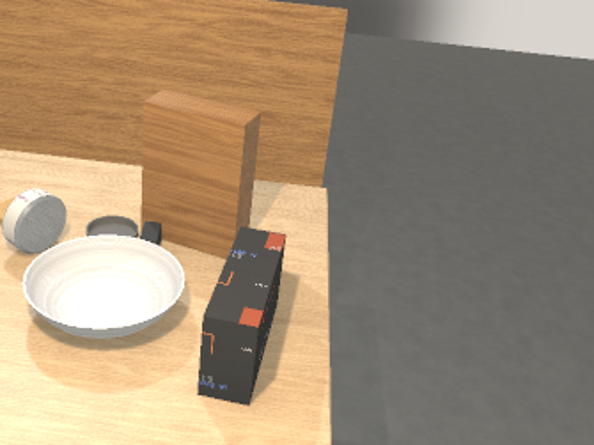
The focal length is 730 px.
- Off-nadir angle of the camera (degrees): 60
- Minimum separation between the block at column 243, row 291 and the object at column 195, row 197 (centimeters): 7.8
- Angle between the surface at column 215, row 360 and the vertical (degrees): 0
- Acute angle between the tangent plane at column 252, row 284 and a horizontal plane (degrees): 0
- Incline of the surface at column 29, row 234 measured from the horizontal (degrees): 90
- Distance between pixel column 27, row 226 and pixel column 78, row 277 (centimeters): 10.0
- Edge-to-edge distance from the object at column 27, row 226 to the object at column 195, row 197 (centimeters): 10.5
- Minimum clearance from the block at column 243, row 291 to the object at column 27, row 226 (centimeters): 25.7
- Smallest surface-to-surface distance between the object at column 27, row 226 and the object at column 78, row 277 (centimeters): 5.8
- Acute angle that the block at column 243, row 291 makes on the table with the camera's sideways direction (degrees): 82
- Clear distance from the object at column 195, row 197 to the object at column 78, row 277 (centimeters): 8.2
